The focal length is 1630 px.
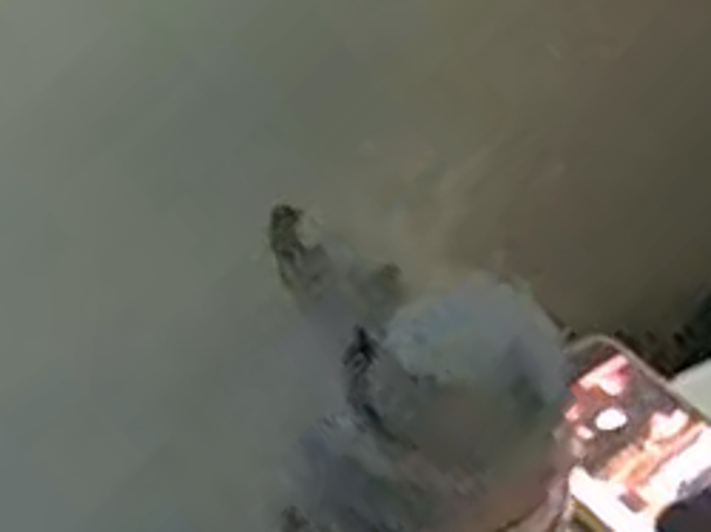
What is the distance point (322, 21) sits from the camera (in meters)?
1.21

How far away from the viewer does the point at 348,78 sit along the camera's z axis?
1211mm

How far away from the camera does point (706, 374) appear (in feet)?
2.55

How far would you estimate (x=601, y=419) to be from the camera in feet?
2.39

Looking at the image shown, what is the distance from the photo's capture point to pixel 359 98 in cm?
121.5

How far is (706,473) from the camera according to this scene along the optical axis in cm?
71.1

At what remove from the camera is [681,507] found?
27.42 inches

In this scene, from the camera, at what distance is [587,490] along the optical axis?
2.283 feet

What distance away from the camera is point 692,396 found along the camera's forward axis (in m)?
0.76

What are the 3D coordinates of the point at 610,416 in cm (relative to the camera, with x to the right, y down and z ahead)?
(11.4, 6.7, 73.1)
